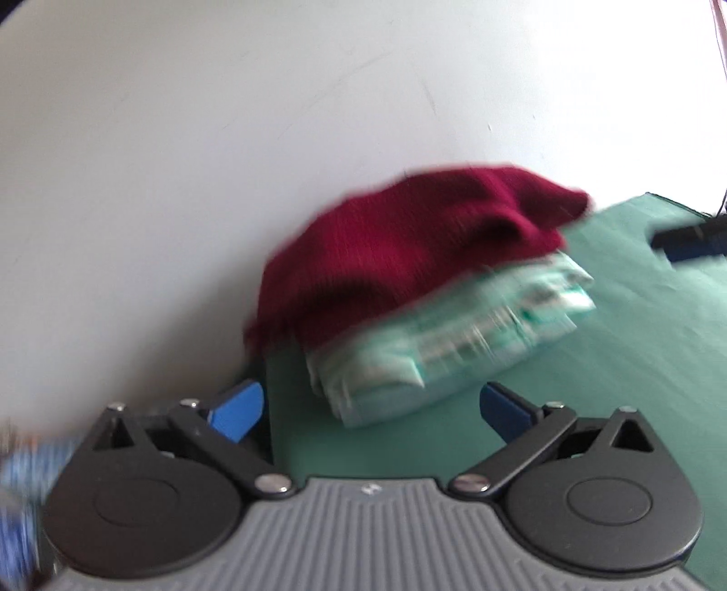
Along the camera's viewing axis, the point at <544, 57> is 34.2 cm out.
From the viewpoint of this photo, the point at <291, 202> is 33.9 cm away.
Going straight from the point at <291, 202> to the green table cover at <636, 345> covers 37.0 cm.
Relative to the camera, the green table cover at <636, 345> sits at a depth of 24.1 cm.
